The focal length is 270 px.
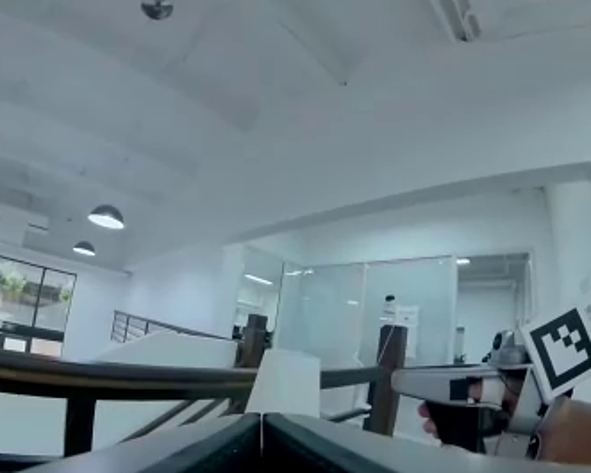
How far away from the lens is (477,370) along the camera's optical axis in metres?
0.185

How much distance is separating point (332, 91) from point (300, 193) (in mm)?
1164

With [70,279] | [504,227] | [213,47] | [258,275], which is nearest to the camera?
[213,47]

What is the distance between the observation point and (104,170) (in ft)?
13.869

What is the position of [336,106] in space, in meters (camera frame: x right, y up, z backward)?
(0.415, 1.286, -2.624)

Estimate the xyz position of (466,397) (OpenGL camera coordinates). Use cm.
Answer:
(14.4, -12.3, -17.9)

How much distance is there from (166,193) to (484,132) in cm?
504.5

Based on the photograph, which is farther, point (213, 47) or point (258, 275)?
point (258, 275)

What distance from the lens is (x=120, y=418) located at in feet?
4.712

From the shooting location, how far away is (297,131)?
9.491 ft

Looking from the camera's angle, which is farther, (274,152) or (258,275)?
(258,275)

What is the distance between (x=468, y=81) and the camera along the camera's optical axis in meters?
1.777

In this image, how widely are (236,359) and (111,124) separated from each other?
368.3cm

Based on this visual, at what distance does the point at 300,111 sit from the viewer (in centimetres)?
297.2

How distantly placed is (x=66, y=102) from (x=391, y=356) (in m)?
4.721

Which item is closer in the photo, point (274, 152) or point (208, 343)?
point (208, 343)

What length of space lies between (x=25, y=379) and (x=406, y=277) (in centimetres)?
397.4

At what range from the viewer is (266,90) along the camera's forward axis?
3.021 metres

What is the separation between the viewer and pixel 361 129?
231.7 centimetres

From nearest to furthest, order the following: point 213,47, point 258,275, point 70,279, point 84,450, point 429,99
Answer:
point 84,450, point 429,99, point 213,47, point 258,275, point 70,279

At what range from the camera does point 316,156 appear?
2576mm

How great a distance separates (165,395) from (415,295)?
3618 mm

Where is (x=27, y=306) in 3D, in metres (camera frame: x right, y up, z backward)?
(-6.603, -1.454, -4.653)
